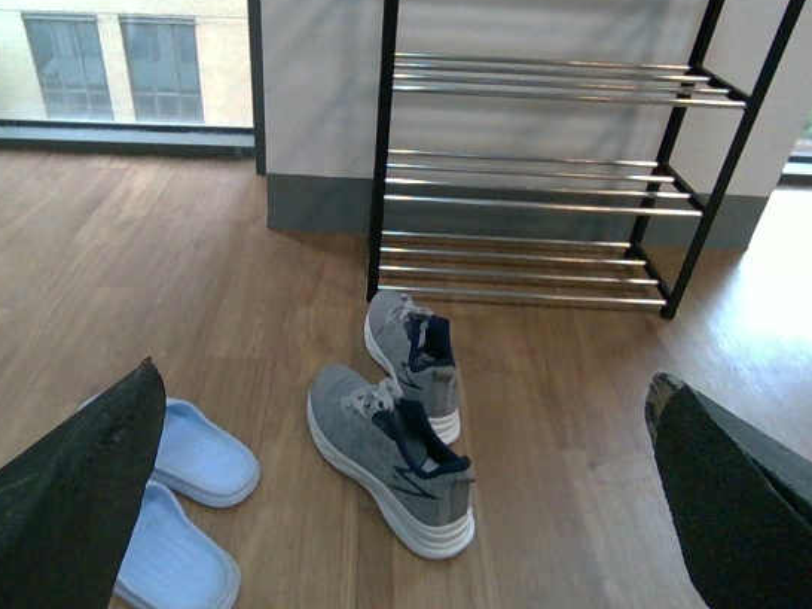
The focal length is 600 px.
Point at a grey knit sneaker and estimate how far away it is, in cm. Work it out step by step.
Location: (372, 434)
Edge pixels: (320, 374), (472, 538)
Apparent size = sqrt((472 - 320)**2 + (538 - 374)**2) = 224 px
Real size ~ 25.7 cm
Distance from the camera = focal length * real size / apparent size = 600 * 25.7 / 224 = 68.8 cm
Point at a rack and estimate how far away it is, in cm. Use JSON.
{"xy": [504, 267], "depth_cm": 105.6}
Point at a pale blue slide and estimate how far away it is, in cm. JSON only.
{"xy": [174, 568], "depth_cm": 57.4}
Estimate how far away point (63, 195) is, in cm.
133.4
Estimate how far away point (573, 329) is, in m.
0.913
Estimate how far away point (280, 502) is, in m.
0.667
